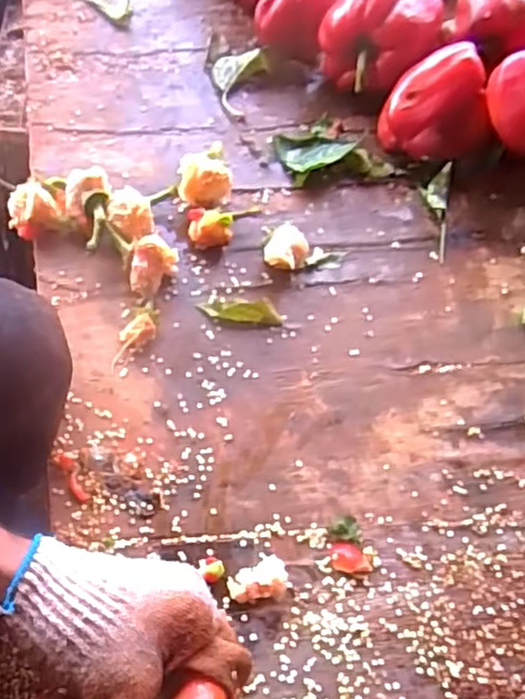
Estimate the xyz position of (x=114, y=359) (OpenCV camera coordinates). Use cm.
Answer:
(-12.9, 1.3, 56.5)

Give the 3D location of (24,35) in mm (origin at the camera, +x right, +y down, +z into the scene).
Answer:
(-271, -333, 792)

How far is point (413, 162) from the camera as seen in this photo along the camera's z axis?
75.5 cm

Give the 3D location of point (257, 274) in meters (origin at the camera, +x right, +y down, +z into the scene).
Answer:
(-0.011, -0.058, 0.650)

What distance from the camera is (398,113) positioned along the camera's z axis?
741 mm

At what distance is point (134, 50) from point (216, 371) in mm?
411

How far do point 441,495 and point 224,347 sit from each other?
21.6cm

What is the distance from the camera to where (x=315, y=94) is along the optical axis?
815 millimetres

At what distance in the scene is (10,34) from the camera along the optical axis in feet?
2.67

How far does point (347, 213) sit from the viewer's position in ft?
2.33

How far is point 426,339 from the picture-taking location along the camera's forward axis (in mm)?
644

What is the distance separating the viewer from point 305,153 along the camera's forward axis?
740 millimetres

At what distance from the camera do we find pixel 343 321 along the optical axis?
2.094 ft

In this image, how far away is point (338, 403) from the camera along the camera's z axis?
1.924 ft

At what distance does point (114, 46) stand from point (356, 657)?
67.4 cm

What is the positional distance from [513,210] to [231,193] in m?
0.28

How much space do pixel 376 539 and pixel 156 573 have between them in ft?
0.86
